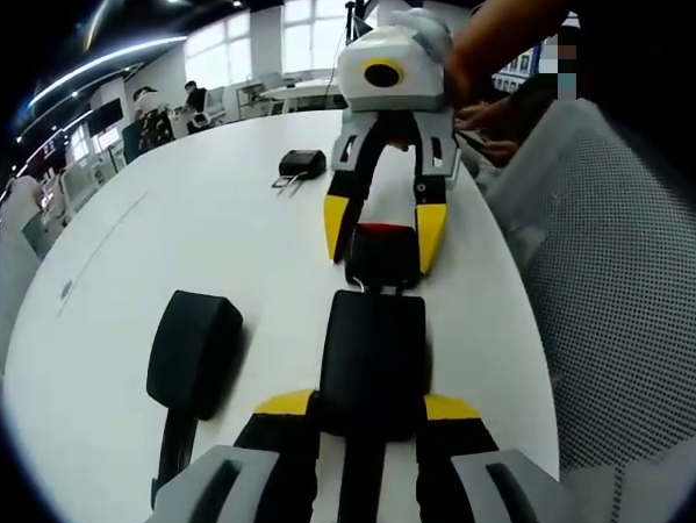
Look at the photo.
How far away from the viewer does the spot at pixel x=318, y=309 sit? 15.4 cm
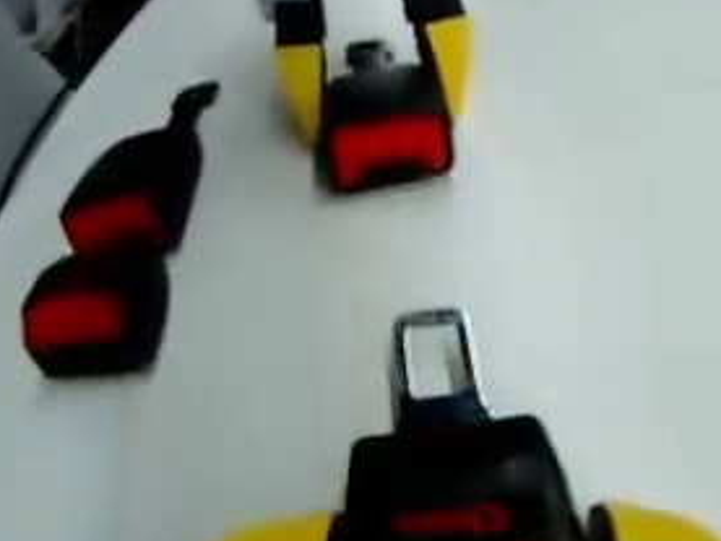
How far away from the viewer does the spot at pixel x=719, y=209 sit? 18.1 cm
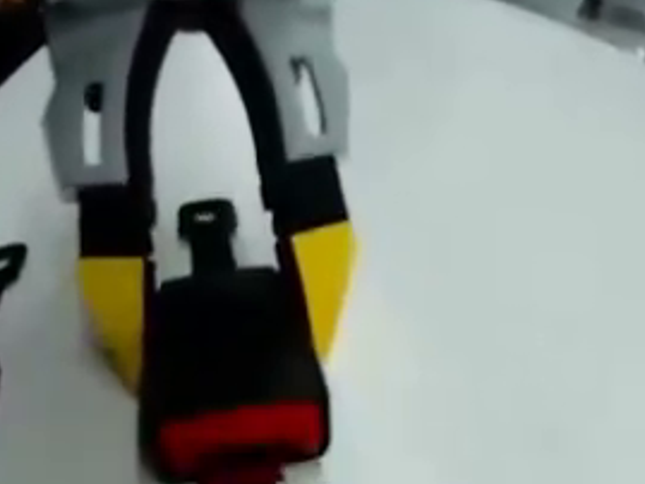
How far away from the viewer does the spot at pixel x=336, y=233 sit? 15.8 cm
